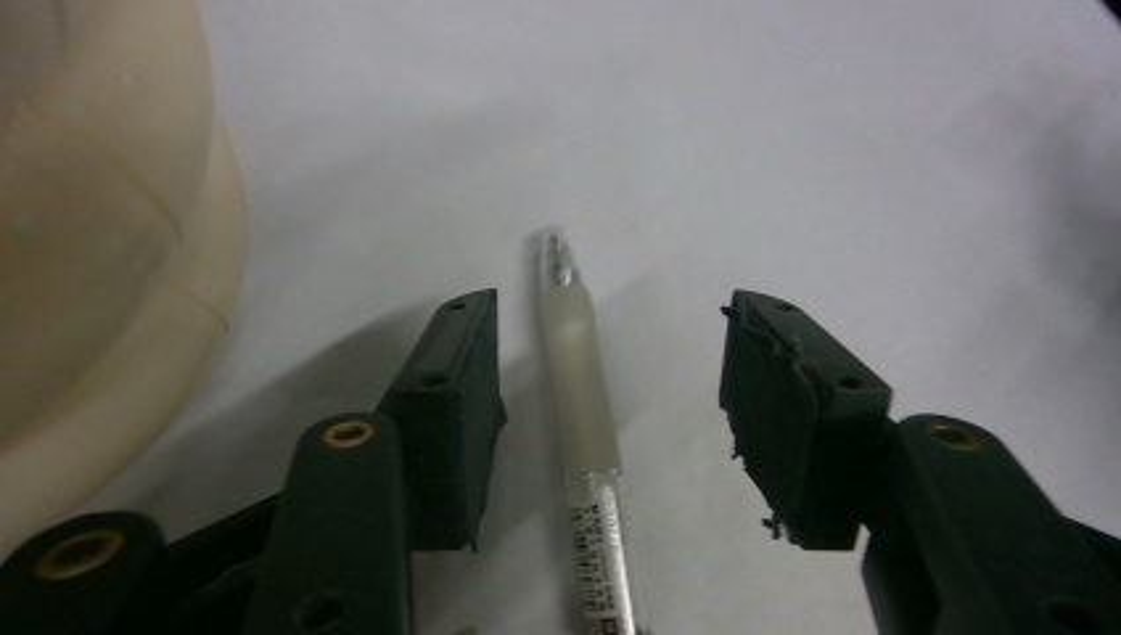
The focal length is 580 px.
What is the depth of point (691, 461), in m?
0.129
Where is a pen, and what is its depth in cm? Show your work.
Position in the image: (582, 437)
Edges: (557, 437), (615, 429)
Size in pixels = sqrt((615 - 557)^2 + (437 - 429)^2) = 59 px
Physical size: about 1.2 cm
Distance = focal length * physical size / size in pixels = 580 * 1.2 / 59 = 11.8 cm
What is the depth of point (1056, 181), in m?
0.227
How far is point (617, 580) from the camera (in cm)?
10.6
